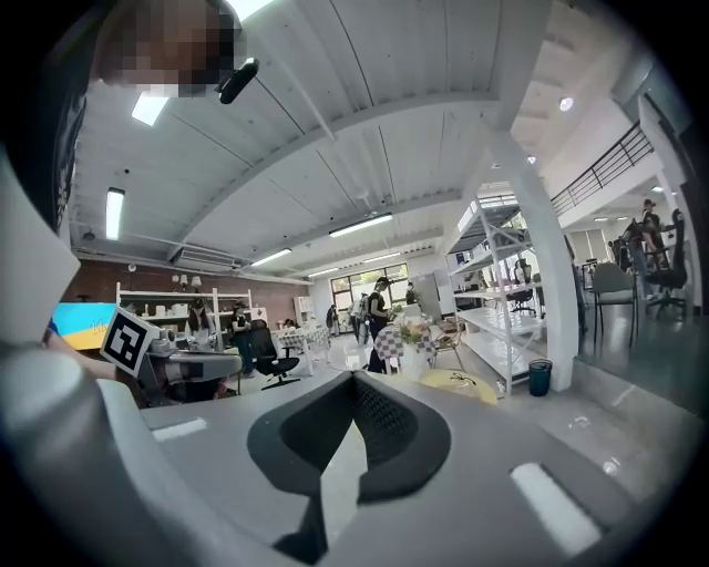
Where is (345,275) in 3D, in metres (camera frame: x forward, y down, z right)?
(5.046, -0.398, -0.267)

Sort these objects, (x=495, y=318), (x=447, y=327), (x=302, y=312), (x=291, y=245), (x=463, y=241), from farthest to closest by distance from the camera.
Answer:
(x=302, y=312) → (x=447, y=327) → (x=291, y=245) → (x=463, y=241) → (x=495, y=318)

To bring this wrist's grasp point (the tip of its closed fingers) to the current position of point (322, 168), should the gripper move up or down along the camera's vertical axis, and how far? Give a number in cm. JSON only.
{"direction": "up", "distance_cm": 159.2}

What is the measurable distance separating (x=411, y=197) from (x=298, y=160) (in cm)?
207.4

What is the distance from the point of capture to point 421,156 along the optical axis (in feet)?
5.927

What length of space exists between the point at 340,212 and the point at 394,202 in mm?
1037

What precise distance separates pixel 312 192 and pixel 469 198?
271.9 cm

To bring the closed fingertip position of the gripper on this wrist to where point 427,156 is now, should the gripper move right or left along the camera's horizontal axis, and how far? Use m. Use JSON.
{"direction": "right", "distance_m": 0.997}

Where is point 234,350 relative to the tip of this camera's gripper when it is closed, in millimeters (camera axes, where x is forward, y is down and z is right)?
(1564, 688, -1415)

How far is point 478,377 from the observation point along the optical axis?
1630 mm

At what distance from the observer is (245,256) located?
392.9 centimetres

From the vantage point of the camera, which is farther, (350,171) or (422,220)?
(422,220)

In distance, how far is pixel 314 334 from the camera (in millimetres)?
3117

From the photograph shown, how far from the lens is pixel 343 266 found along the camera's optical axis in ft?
16.601

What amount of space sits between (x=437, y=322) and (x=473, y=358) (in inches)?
131.08

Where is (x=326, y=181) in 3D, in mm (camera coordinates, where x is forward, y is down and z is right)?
(2097, -1513, -389)

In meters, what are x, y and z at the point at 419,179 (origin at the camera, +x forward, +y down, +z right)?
(2.303, -1.743, 1.051)

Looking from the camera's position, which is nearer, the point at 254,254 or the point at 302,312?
the point at 254,254

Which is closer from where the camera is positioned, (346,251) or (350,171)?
(350,171)

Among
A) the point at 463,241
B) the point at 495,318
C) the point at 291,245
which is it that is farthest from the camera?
the point at 291,245

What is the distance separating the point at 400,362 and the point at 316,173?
10.625 feet

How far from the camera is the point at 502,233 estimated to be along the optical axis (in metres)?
1.269

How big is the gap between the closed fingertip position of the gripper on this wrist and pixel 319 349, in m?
4.043

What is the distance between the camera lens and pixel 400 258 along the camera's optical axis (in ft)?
16.513

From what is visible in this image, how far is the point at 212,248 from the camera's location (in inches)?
119.56

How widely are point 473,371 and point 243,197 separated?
400.1cm

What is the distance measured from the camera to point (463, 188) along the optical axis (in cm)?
239.2
